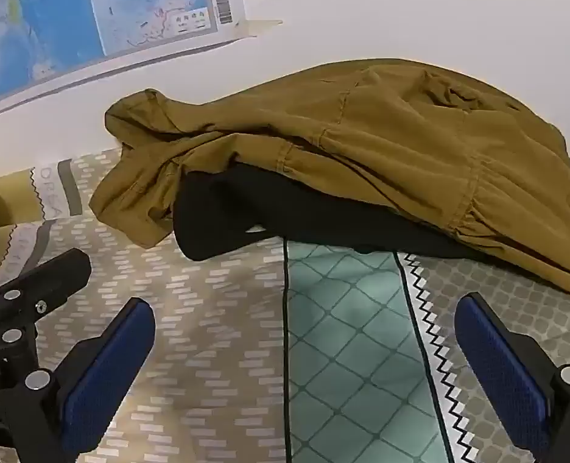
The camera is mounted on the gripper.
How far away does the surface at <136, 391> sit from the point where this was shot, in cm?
about 21.4 cm
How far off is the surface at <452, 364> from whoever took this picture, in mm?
about 198 mm
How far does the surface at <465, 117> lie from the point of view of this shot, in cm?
about 27.6 cm
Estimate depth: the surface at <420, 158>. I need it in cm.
about 24.2 cm
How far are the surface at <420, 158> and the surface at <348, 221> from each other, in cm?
about 6.8 cm
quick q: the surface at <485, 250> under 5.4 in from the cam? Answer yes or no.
no
